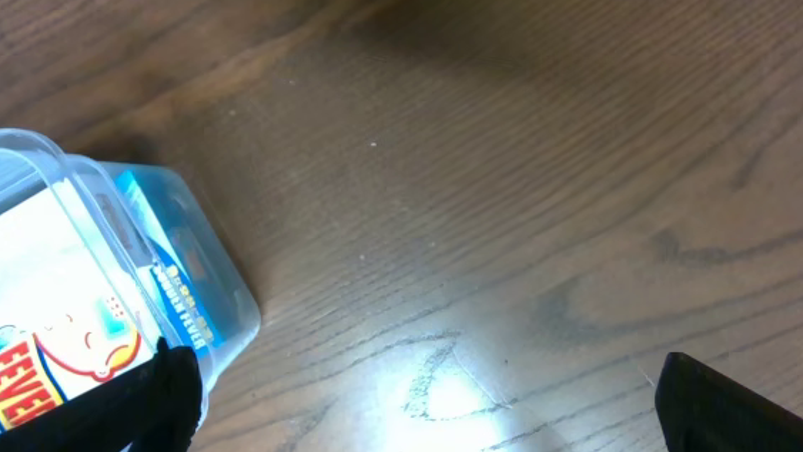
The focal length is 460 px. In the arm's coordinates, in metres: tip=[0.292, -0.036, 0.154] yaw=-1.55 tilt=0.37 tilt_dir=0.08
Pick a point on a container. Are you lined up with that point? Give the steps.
Container: pixel (107, 275)
Where the gripper would land: (436, 262)
Error right in the image ≈ -0.139 m
Error up in the image ≈ 0.005 m (measured parallel to the ground, though from here the point appears below the landing spot)
Image right, in the arm's axes = (cos(yaw), sin(yaw)) = (cos(-1.55), sin(-1.55)) = (0.021, -1.000)
Image up, in the arm's axes = (-sin(yaw), cos(yaw)) = (1.000, 0.021)
Move = error right · image right + error up · image up = -0.139 · (0.021, -1.000) + 0.005 · (1.000, 0.021) = (0.002, 0.139) m
New position = tip + move = (0.292, -0.036) + (0.002, 0.139) = (0.294, 0.103) m
Distance to move = √(0.002² + 0.139²) = 0.139 m
Lined up (within 0.02 m)? 0.139 ≥ 0.02, so no
